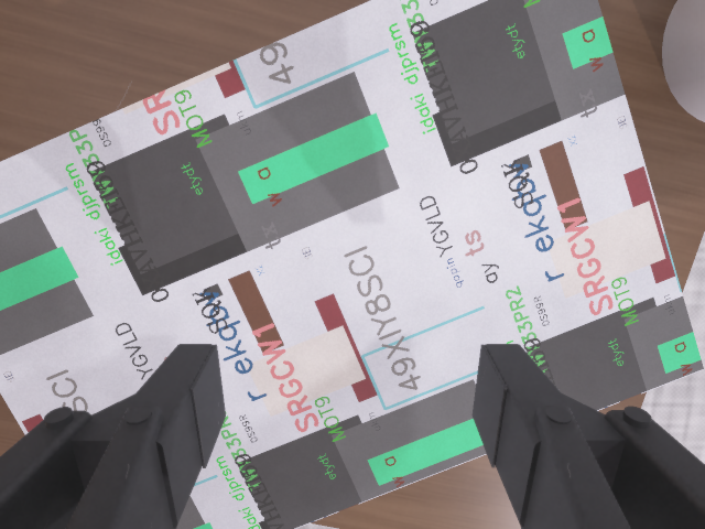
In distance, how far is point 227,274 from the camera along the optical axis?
0.150m

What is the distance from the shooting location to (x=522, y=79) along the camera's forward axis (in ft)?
0.467

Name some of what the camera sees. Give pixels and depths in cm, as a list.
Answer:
- book (348, 247): 15.0 cm

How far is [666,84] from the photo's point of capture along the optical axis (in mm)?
175

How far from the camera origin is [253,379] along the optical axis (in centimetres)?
15.6

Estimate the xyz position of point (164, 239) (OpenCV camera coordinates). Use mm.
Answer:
(-63, -8, 147)

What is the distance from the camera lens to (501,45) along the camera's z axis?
5.52 inches

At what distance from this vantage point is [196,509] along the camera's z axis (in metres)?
0.164

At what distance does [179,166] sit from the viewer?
0.144m

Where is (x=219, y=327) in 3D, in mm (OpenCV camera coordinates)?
(-46, 22, 153)

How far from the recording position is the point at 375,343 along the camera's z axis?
0.156 m

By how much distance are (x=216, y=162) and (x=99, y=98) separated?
0.067 meters

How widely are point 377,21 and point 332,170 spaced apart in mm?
48

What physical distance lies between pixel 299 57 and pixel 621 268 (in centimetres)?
13.1

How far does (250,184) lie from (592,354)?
0.135 m
